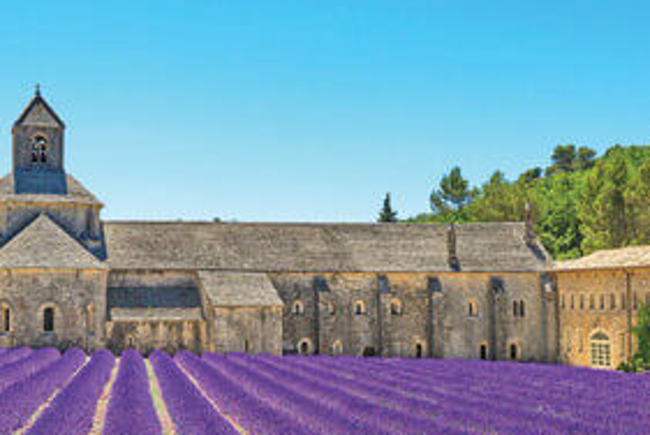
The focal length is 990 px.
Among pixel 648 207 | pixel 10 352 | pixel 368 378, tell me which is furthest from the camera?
pixel 648 207

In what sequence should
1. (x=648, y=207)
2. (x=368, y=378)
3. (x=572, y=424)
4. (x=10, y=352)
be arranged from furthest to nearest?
(x=648, y=207) → (x=10, y=352) → (x=368, y=378) → (x=572, y=424)

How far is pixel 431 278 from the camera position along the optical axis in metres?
52.7

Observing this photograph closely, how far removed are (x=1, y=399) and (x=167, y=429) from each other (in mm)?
4311

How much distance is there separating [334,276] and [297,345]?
4.09m

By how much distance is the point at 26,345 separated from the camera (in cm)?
4502

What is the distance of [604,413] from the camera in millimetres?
20390

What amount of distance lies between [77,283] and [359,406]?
27.4 metres

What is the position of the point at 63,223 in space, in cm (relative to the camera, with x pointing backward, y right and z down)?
(-5104, -1354, 28)

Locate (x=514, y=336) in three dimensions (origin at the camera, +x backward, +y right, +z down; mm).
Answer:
(-53045, 10102, 6319)

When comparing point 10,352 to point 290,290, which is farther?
point 290,290

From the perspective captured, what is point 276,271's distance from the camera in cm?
5118

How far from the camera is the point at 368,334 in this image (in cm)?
5176

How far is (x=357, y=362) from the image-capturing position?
42.2 meters

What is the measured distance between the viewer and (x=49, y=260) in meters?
45.4

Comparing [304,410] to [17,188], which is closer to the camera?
[304,410]

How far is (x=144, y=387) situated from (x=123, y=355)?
17.2 meters

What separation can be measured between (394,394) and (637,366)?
75.6ft

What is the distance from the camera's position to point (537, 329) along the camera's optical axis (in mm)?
53506

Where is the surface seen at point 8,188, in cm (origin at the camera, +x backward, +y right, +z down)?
(-5155, -1661, -153)

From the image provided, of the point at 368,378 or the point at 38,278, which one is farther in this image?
the point at 38,278

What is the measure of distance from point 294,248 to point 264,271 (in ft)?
9.37

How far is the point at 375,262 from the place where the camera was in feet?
173
